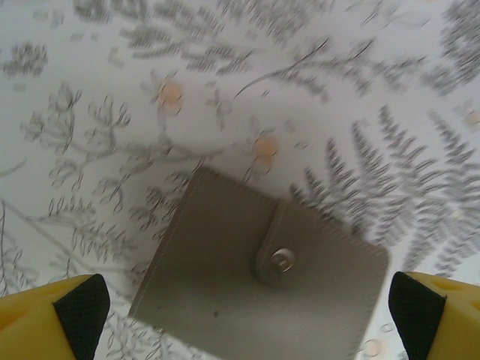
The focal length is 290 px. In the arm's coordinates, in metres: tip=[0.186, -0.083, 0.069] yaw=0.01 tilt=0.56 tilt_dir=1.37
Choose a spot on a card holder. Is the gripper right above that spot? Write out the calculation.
Card holder: pixel (255, 277)
Spot straight below the gripper: (237, 265)
Error right in the image ≈ 0.008 m
Error up in the image ≈ -0.006 m
Image right, in the arm's axes = (cos(yaw), sin(yaw)) = (cos(0.01), sin(0.01)) = (1.000, 0.010)
Image up, in the arm's axes = (-sin(yaw), cos(yaw)) = (-0.010, 1.000)
Move = error right * image right + error up * image up = 0.008 * (1.000, 0.010) + (-0.006) * (-0.010, 1.000) = (0.008, -0.006) m
Target = tip + move = (0.186, -0.083) + (0.008, -0.006) = (0.194, -0.089) m
Length of the move = sqrt(0.008^2 + (-0.006)^2) = 0.010 m
Lined up (within 0.02 m)? 0.010 < 0.02, so yes
